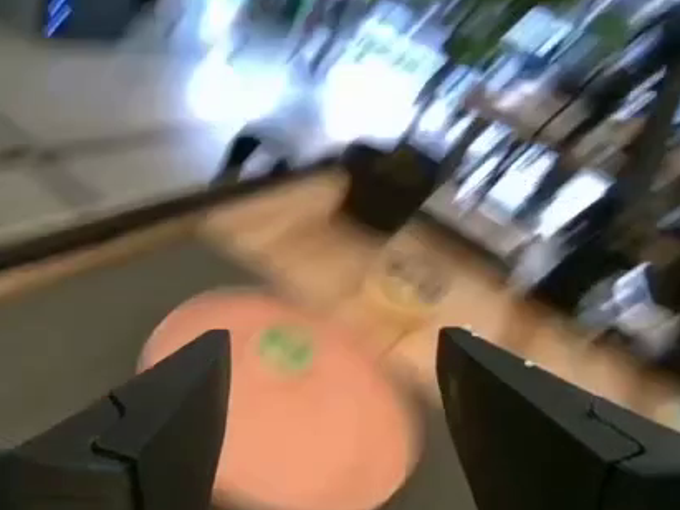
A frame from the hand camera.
Q: depth from camera for the surface at (387, 406)
In meters, please. Digits only.
A: 0.413
Q: What depth would a depth sensor at the camera report for the surface at (232, 93)? In meters, please. Digits only.
A: 3.713
Q: camera to the surface at (579, 459) distance pls
In meters, please. Digits only.
A: 0.065
Q: Pick the nearer of the surface at (88, 53) and the surface at (517, 429).
A: surface at (517, 429)
Q: Calculate the distance from the surface at (336, 72) to the surface at (517, 429). In meters, please. Digits only.
A: 4.088
Q: closer to camera: the surface at (220, 194) or the surface at (336, 72)?
A: surface at (220, 194)
Q: how far away is the surface at (579, 459) from the surface at (232, 93)
In meters, please. Digits only.
A: 3.906
